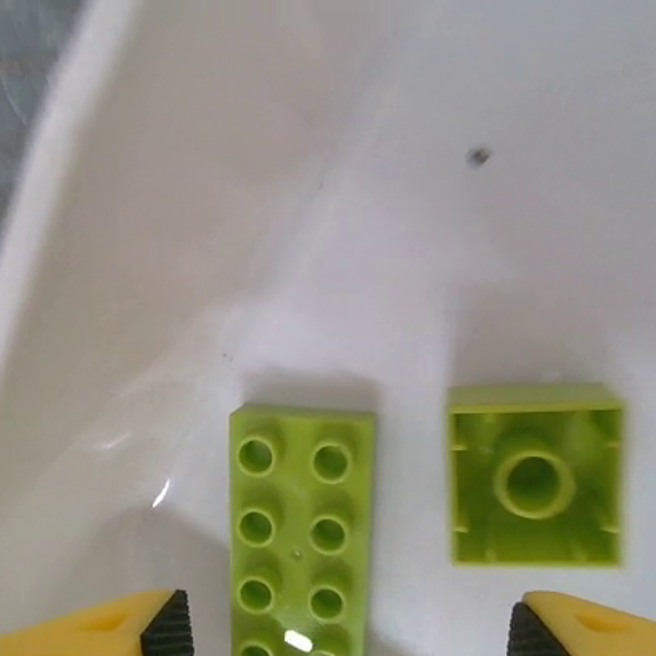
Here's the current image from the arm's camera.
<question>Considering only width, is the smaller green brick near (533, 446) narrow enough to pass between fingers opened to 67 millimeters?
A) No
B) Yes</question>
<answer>B</answer>
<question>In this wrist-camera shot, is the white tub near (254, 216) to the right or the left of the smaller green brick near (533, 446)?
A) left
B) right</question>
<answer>A</answer>
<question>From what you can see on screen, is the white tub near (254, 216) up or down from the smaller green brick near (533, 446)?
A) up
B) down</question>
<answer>A</answer>
